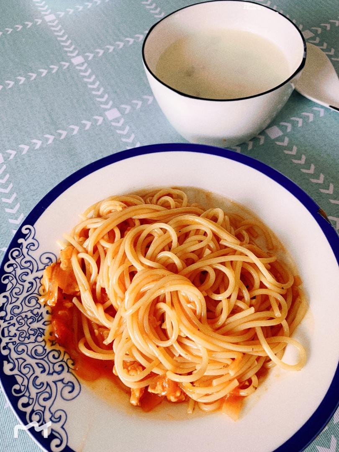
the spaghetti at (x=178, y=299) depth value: 37.7 centimetres
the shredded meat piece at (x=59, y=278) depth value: 38.2 centimetres
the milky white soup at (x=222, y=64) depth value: 44.2 centimetres
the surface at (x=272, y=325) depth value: 37.8 centimetres
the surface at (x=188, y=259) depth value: 39.6 centimetres
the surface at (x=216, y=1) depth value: 45.7 centimetres
